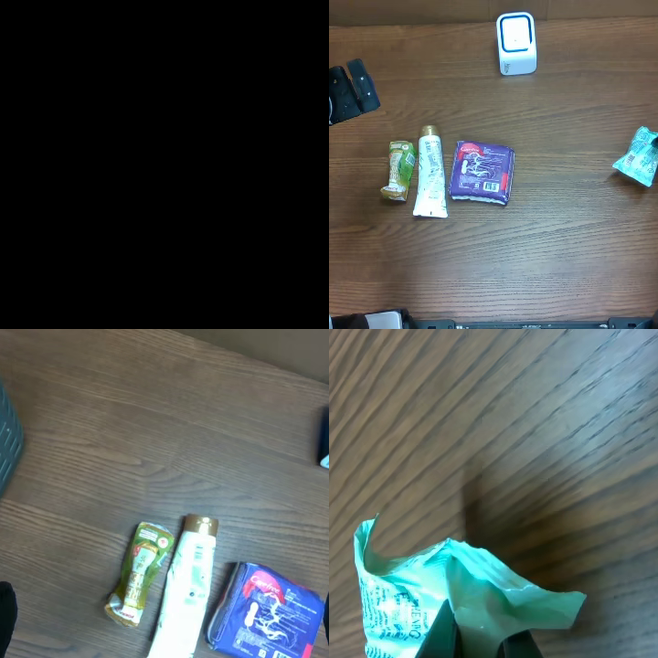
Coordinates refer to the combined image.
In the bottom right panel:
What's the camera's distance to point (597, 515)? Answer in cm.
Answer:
approximately 13.5 centimeters
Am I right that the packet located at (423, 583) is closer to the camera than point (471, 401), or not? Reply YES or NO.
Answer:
YES
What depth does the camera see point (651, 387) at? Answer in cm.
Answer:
approximately 11.5 centimeters
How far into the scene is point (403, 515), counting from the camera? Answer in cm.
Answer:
approximately 18.1 centimeters
